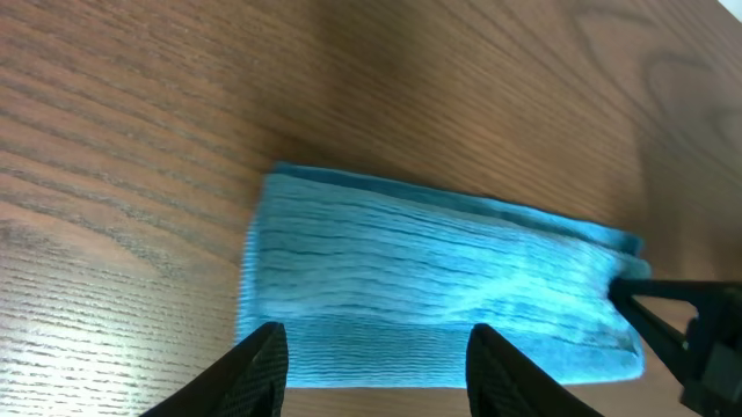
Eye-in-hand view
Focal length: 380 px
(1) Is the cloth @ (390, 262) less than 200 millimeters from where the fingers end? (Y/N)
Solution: Y.
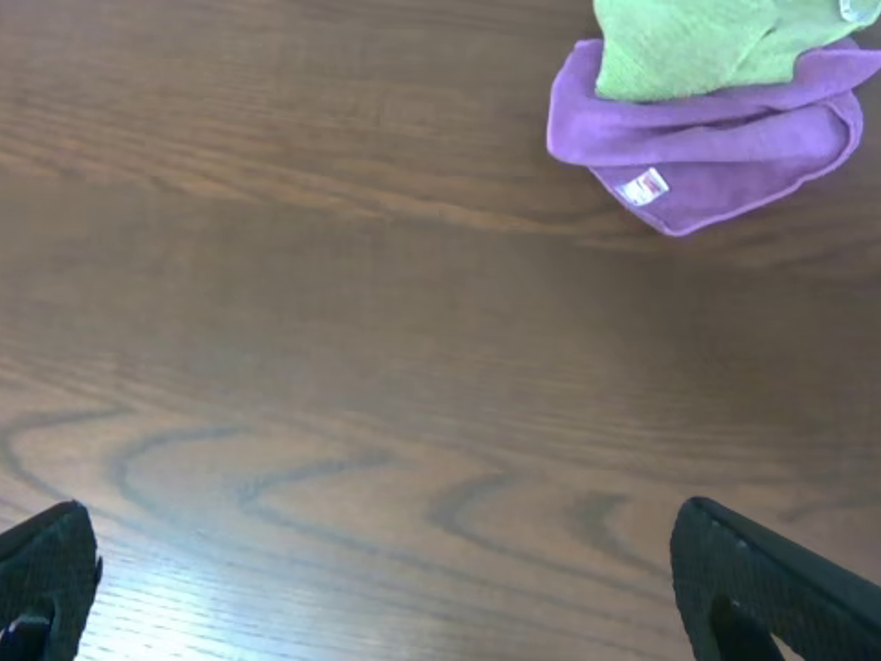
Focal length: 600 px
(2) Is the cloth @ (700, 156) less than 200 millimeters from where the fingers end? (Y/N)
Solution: N.
